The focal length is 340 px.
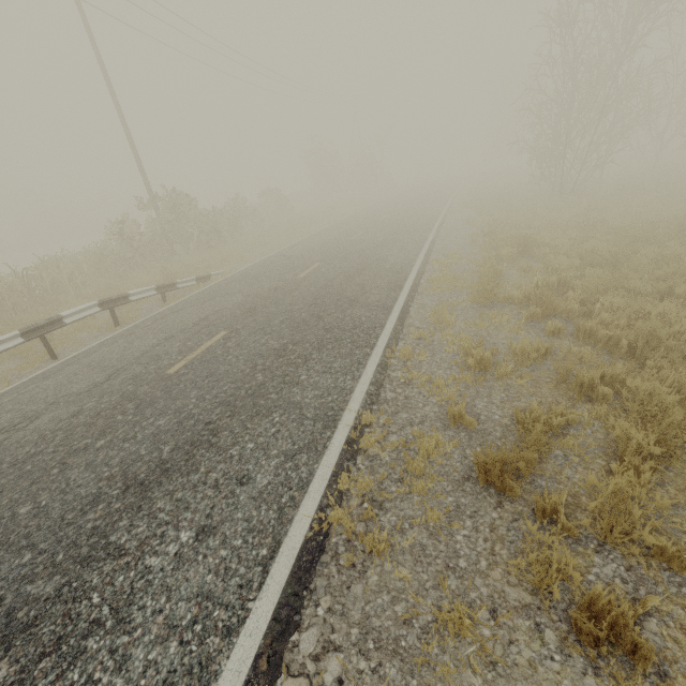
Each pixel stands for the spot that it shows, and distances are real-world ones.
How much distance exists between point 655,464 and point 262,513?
388 centimetres

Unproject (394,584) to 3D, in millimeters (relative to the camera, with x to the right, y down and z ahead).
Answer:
(435, 2020, 2867)

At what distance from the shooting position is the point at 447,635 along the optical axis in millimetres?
2518

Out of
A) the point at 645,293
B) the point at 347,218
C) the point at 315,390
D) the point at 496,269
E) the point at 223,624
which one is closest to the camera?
the point at 223,624

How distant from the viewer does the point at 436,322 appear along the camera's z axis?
23.0 ft

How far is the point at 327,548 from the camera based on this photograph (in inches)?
126

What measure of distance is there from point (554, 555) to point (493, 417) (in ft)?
7.11

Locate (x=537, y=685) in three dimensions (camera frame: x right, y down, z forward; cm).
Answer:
(126, 222, 222)

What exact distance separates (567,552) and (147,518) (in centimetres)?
375

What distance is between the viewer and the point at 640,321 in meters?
5.19

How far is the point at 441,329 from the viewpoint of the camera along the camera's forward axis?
6.78 metres

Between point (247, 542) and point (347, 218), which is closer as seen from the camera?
point (247, 542)

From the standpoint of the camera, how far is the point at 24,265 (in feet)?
103

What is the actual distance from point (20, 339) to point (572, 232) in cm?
1570

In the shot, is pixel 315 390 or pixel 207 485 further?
pixel 315 390

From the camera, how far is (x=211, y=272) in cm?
1384

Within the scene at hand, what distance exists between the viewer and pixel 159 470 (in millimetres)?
4102

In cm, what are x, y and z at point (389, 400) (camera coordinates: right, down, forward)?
(69, 85, 506)

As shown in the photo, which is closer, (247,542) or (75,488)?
(247,542)

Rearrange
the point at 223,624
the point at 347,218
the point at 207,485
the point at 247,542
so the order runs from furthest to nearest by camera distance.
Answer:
the point at 347,218 > the point at 207,485 > the point at 247,542 > the point at 223,624

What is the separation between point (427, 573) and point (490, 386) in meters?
2.95
